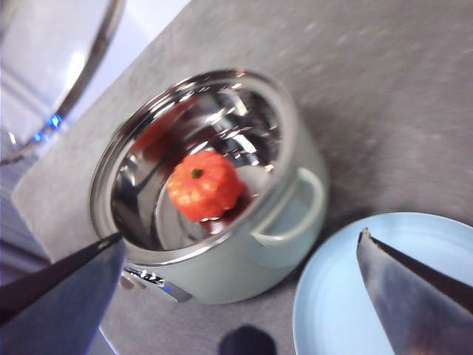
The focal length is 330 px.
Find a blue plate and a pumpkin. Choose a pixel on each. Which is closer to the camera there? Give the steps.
Blue plate: pixel (335, 321), depth ≈ 5.5 cm
Pumpkin: pixel (204, 185), depth ≈ 34.3 cm
Depths: 5.5 < 34.3
Closer to the camera: blue plate
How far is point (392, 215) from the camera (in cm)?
32.5
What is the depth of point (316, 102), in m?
0.483
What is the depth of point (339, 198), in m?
0.385
